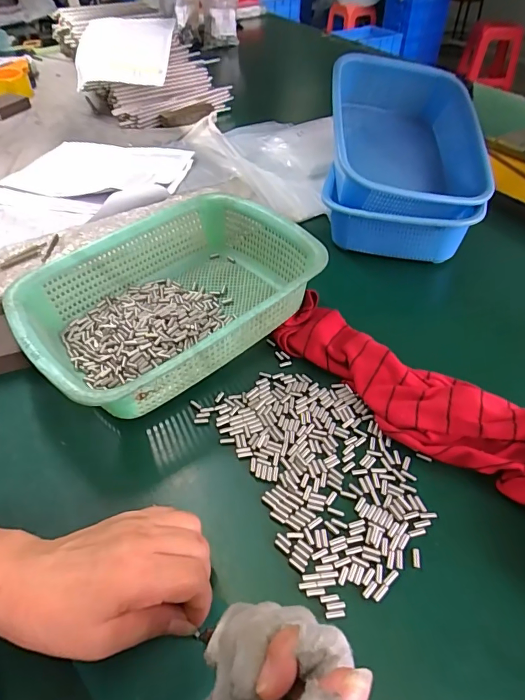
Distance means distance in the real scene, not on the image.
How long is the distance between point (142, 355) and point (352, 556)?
0.265 m

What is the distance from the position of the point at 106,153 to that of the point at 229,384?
2.063ft

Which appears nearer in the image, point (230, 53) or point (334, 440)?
point (334, 440)

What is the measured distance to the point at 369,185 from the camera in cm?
52.9

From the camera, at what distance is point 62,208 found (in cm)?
70.0

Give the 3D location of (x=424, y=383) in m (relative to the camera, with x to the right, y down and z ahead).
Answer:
(0.150, 0.031, 0.398)

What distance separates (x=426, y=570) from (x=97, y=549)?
23.0cm

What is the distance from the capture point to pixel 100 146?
848mm

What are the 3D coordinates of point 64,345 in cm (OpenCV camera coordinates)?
(-21.9, -0.5, 47.4)

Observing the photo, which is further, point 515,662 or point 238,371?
point 238,371

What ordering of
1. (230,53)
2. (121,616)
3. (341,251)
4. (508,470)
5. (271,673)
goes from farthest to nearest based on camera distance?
(230,53) → (341,251) → (508,470) → (121,616) → (271,673)

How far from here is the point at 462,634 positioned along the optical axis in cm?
28.7

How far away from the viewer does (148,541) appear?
0.891 feet

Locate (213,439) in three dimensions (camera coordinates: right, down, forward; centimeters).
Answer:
(-4.6, 8.2, 39.7)

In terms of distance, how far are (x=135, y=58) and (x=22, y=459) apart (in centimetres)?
104.3

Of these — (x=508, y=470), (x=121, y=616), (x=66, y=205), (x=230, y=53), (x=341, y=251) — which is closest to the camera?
(x=121, y=616)

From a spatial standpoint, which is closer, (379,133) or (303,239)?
(303,239)

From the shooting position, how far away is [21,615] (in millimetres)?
242

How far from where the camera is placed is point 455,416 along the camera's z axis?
1.204 feet

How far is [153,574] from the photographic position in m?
0.254

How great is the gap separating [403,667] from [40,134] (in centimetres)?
109.0

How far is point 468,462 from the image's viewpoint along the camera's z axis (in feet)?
1.163
